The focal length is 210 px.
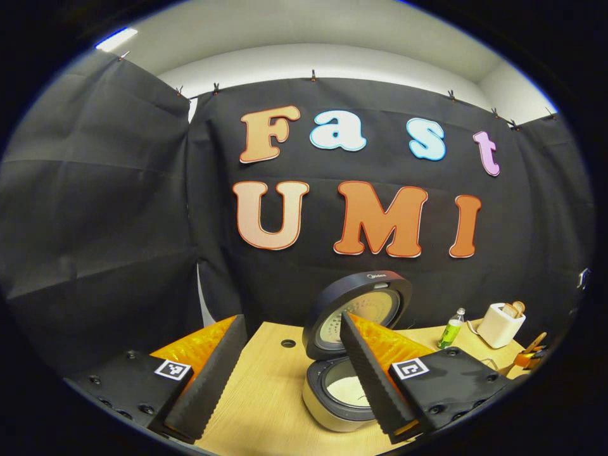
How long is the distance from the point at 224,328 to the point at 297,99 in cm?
98.2

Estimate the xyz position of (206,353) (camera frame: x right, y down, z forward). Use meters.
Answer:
(-0.052, 0.078, 0.081)

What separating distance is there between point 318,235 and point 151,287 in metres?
0.706

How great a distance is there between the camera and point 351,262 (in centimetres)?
76.5

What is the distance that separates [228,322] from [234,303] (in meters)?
1.009

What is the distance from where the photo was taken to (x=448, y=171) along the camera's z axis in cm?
67.6

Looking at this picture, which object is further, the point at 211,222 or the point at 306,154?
the point at 211,222

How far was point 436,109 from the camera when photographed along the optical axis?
0.654 metres

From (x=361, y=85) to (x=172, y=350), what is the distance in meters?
1.101

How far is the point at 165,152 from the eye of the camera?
0.688 meters

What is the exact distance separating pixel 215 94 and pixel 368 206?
1023 mm

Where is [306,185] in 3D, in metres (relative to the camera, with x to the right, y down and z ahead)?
(0.010, -0.185, 0.757)

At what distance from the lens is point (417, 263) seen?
72.8 cm

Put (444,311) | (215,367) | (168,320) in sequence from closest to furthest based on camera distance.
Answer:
(215,367) → (168,320) → (444,311)

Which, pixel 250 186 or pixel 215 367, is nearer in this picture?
pixel 215 367

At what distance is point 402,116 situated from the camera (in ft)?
2.256

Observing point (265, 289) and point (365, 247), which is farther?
point (265, 289)

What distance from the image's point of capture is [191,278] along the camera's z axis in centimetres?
85.3

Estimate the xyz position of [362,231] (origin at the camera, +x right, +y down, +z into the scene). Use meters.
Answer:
(0.223, 0.015, 0.747)

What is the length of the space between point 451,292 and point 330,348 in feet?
2.379

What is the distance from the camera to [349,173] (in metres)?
0.738

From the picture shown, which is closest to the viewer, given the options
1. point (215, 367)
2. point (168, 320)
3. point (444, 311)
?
point (215, 367)

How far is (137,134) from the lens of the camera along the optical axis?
0.502 meters
